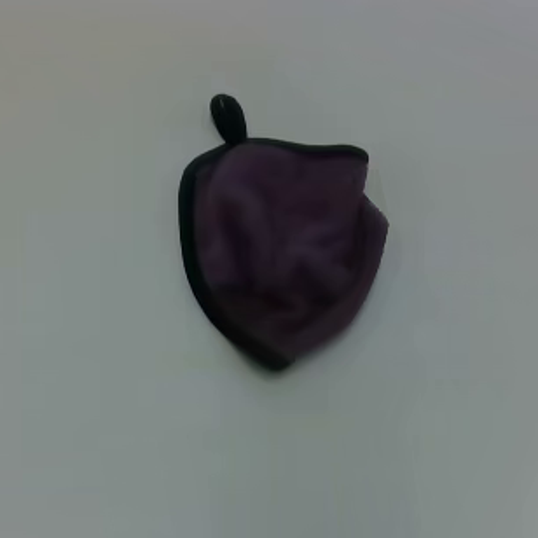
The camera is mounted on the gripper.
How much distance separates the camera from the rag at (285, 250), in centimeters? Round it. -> 59
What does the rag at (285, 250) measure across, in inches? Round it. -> 5
